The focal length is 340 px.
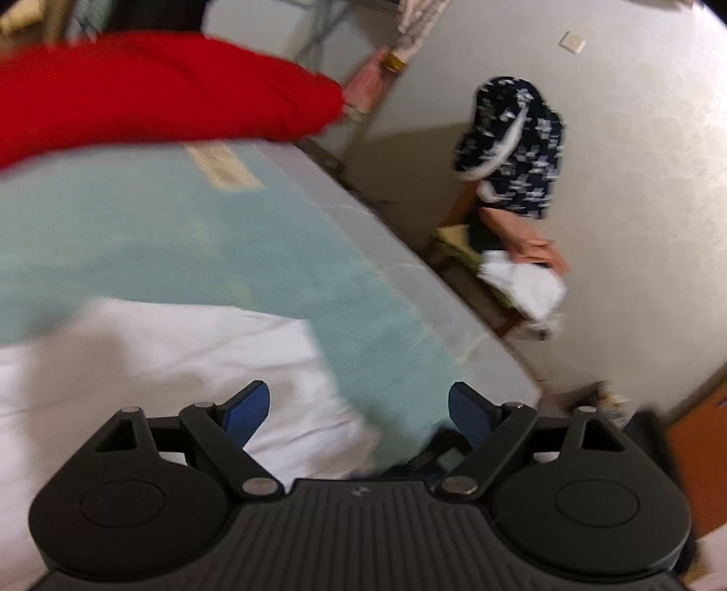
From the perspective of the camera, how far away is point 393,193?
62.55 inches

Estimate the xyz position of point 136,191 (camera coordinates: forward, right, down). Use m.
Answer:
(0.319, -0.266, -0.138)

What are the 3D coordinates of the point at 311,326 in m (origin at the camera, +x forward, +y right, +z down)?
(0.319, -0.049, 0.017)

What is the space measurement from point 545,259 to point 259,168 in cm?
81.5

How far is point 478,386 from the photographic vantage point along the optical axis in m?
0.381

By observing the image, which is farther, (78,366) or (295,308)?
(295,308)

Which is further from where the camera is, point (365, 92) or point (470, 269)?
point (365, 92)

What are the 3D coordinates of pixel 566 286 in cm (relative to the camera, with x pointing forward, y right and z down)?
(119.2, 82.5, -8.7)

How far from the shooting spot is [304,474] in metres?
0.208

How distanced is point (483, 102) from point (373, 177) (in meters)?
0.865

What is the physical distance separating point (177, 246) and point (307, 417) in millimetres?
213

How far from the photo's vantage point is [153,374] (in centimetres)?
19.8

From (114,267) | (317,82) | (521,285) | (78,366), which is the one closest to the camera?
(78,366)

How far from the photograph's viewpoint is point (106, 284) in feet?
0.751

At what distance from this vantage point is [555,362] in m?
1.309

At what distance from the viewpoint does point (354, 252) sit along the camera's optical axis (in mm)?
444

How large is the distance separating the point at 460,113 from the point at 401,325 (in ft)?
4.240

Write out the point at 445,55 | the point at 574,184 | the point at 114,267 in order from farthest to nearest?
the point at 445,55 → the point at 574,184 → the point at 114,267

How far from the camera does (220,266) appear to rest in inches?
12.31

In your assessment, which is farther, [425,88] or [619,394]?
[425,88]

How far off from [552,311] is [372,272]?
113.3cm

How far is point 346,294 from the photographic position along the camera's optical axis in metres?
0.375

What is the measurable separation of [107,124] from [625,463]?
22.16 inches
